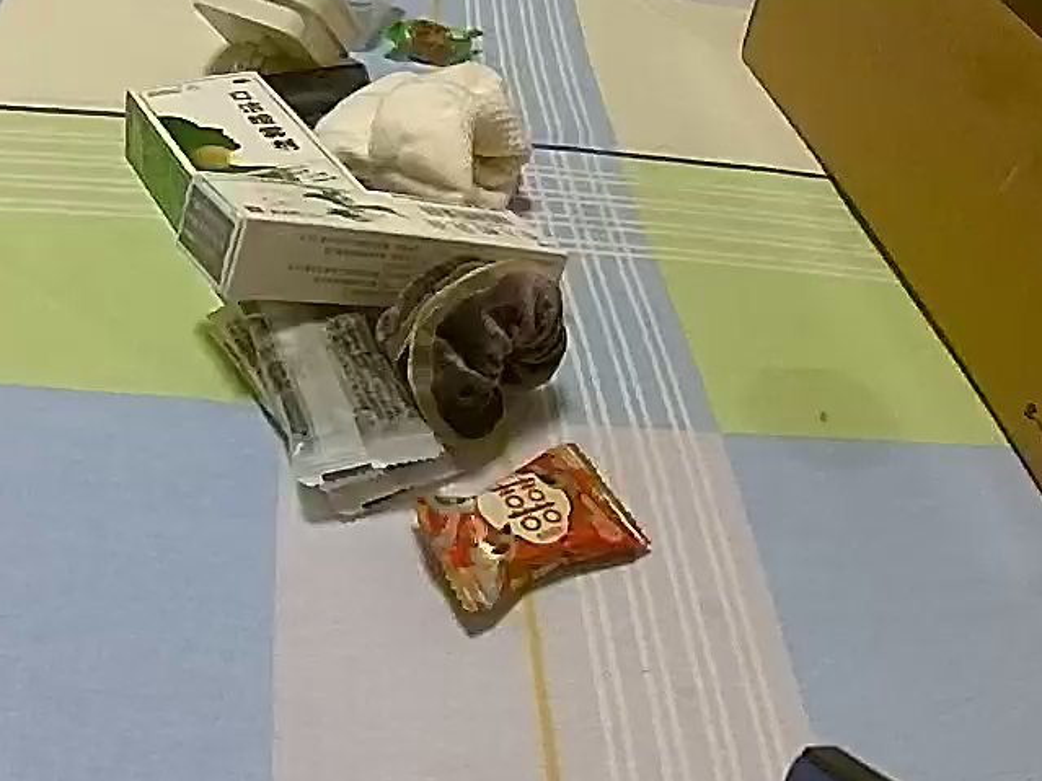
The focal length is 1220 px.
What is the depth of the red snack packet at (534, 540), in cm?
34.7
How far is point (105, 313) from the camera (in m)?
0.40
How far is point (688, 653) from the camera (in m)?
0.33
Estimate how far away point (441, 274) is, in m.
0.36
